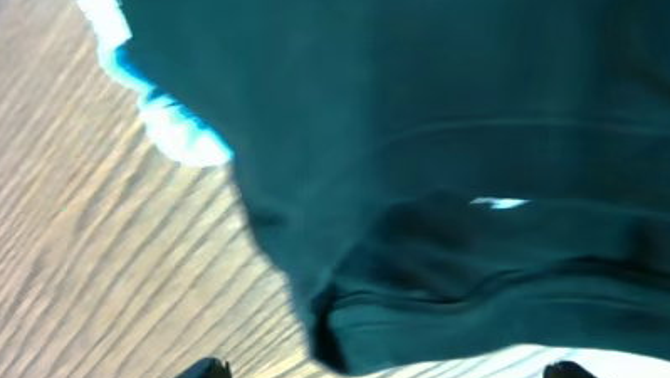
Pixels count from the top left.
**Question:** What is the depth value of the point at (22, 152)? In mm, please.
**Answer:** around 270 mm

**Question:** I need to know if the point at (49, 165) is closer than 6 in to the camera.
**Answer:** no

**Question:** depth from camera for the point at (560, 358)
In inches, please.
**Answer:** around 8.7 in

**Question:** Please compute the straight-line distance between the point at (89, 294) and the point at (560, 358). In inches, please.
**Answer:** around 9.1 in

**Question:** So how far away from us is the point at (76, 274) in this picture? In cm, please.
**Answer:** around 28.9 cm

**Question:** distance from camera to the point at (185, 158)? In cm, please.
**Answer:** around 23.2 cm

